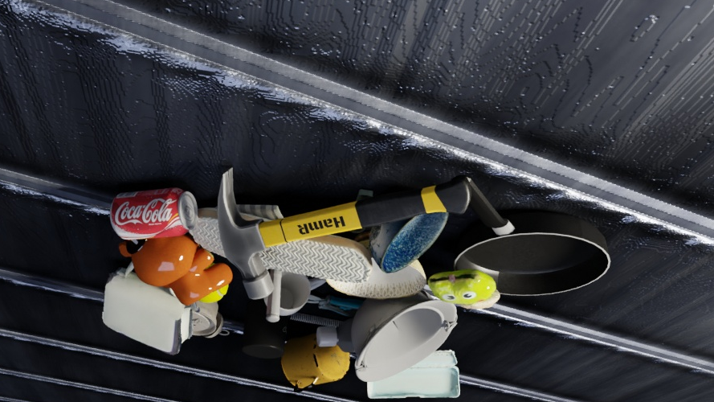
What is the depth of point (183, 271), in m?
1.038
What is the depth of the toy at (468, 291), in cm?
105.2
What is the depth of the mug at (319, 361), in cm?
140.0
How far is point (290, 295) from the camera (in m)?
1.169
